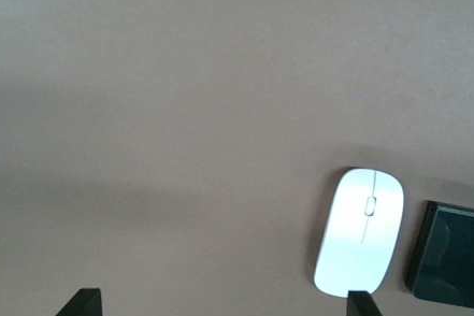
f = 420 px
From the viewpoint of this photo, the mouse at (362, 224) is 32.5 cm away.
The mouse at (362, 224) is positioned to the gripper's right.
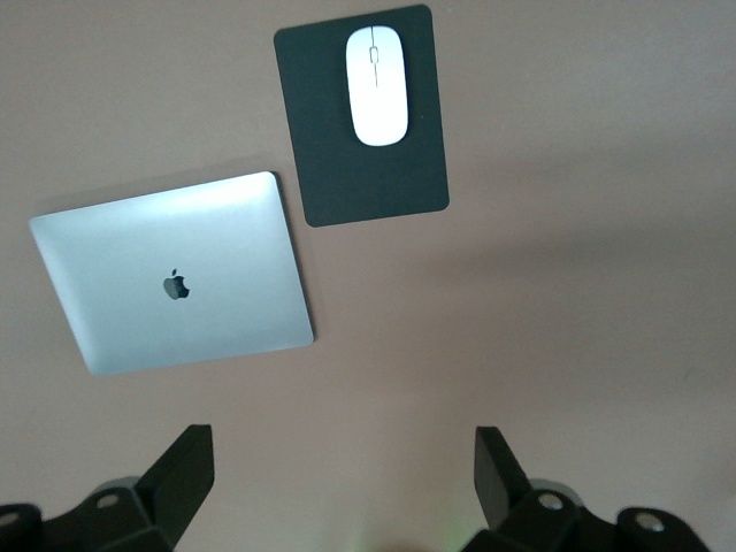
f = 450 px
From the viewpoint of this photo, the mouse at (374, 52) is 44.0 cm away.
The mouse at (374, 52) is positioned to the gripper's right.
